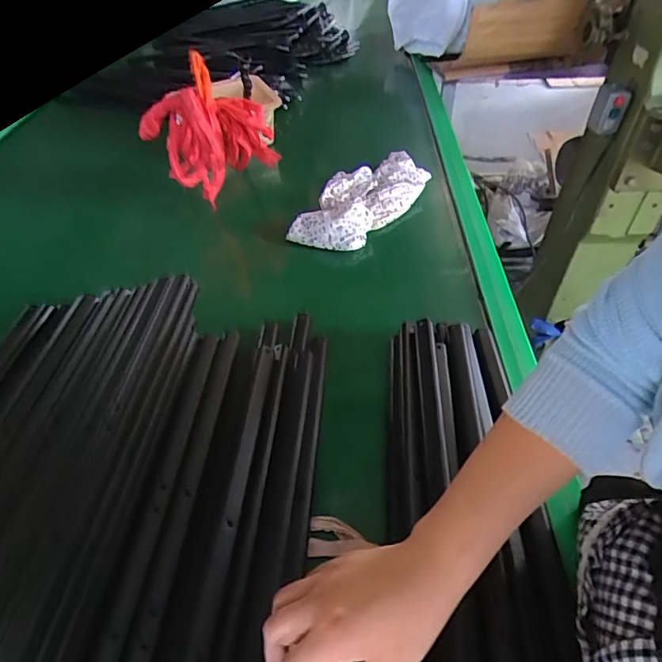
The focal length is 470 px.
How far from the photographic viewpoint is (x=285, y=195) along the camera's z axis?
1.18m

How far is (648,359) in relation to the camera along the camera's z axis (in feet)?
0.94

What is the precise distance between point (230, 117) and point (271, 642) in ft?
2.40

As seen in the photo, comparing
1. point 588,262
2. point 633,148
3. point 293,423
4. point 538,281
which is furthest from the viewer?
point 538,281

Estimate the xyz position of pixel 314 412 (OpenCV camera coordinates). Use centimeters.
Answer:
(-1.8, 9.1, 52.3)

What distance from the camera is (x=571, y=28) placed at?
103.0cm

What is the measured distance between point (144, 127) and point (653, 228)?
1.11 metres

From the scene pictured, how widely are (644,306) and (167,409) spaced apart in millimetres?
449

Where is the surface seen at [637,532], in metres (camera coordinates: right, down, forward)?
(0.214, 0.141, 0.327)

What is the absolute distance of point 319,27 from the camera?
1.18m

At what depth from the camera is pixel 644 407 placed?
0.33 m

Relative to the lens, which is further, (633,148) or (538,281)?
(538,281)

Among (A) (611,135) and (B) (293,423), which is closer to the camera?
(B) (293,423)

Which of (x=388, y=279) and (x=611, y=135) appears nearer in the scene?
(x=388, y=279)

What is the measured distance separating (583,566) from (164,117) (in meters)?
0.80

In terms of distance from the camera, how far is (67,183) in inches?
31.08

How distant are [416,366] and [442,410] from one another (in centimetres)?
6.1

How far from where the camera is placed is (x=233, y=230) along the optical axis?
0.83 m

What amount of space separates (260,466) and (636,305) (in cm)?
34.3

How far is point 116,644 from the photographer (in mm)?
363

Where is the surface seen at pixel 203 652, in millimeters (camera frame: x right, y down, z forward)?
(-93, 234, 342)

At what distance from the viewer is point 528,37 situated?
100.7 centimetres

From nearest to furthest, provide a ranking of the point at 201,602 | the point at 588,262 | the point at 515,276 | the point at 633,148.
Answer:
the point at 201,602, the point at 633,148, the point at 588,262, the point at 515,276
